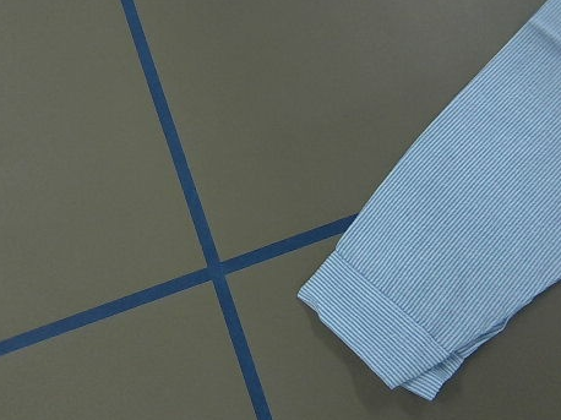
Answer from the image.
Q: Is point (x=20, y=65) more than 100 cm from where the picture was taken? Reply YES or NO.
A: NO
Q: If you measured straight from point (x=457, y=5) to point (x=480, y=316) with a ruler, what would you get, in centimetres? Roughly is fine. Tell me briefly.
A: The actual distance between point (x=457, y=5) and point (x=480, y=316) is close to 24 cm.
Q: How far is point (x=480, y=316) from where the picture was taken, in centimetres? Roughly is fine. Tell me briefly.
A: From the lens, point (x=480, y=316) is about 41 cm away.
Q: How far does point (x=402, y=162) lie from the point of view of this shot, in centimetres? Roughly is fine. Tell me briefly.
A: The estimated depth of point (x=402, y=162) from the camera is 43 cm.
